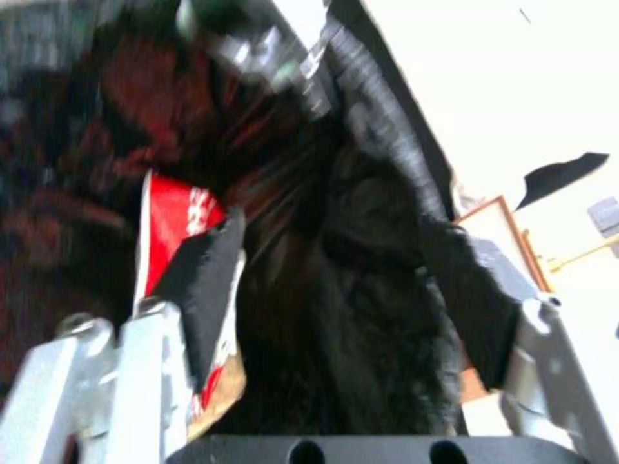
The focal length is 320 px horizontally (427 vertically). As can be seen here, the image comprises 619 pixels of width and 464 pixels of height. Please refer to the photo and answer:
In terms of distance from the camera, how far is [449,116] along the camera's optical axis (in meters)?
0.876

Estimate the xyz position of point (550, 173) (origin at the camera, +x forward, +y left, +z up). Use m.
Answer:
(1.221, -0.942, 0.175)

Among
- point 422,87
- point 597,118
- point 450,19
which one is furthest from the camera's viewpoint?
point 597,118

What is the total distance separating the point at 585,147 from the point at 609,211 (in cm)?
18.9

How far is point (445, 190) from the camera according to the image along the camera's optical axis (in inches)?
44.66

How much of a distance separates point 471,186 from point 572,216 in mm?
479

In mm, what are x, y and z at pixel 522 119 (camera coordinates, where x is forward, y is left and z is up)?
(857, -584, 235)

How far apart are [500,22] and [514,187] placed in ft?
1.990

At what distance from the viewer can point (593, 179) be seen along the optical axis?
1176 millimetres

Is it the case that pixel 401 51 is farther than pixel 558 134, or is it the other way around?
pixel 558 134

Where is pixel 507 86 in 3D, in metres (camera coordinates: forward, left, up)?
(0.822, -0.520, 0.291)

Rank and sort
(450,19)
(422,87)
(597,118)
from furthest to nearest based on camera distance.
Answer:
(597,118), (422,87), (450,19)

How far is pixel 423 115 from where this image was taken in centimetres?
91.0

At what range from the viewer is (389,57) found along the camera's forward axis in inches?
31.00

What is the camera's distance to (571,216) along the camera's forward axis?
1.182 metres

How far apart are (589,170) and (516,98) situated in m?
0.624

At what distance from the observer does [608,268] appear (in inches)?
42.06

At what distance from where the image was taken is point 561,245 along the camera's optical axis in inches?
46.17

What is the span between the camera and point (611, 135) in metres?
1.129

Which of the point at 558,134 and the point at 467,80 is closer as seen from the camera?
the point at 467,80

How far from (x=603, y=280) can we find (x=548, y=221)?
23.6cm

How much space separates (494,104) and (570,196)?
643 mm
